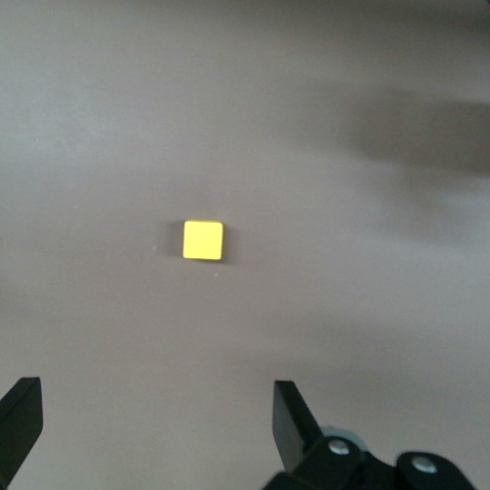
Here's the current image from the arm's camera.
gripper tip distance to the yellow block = 371 mm
